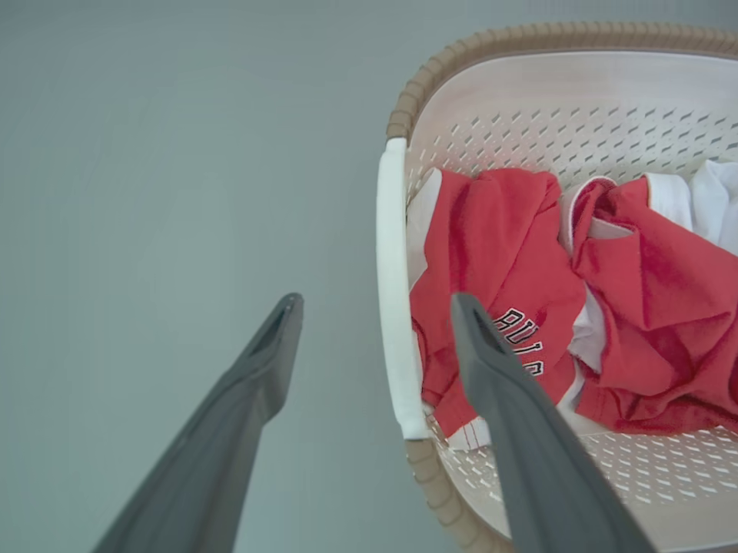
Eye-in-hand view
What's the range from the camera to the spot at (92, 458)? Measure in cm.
24.6 cm
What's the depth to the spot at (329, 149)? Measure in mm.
308 mm
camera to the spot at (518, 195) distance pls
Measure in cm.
23.2 cm
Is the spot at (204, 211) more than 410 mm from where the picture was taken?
Nope
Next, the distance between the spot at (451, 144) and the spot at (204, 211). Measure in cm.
19.0 cm
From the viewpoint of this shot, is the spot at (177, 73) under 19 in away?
Yep
